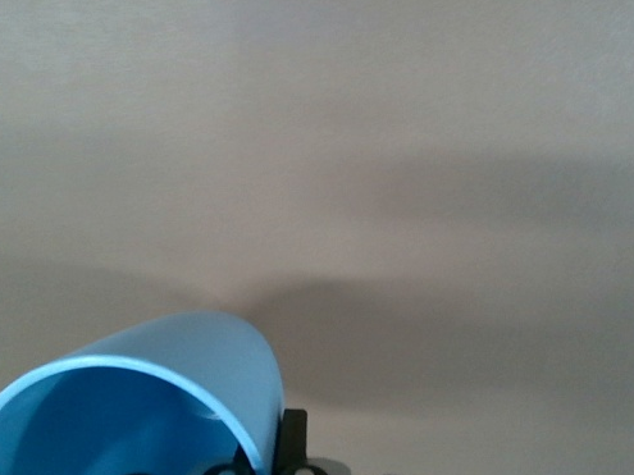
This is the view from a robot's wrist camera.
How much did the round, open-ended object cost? The photo doesn't show its price, so I can't tell.
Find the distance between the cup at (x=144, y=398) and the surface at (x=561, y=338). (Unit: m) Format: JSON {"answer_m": 0.205}
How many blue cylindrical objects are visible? There is one blue cylindrical object.
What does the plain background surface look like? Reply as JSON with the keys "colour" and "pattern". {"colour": "beige-grey", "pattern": "plain"}
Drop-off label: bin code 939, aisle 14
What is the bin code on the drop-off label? Bin code 939
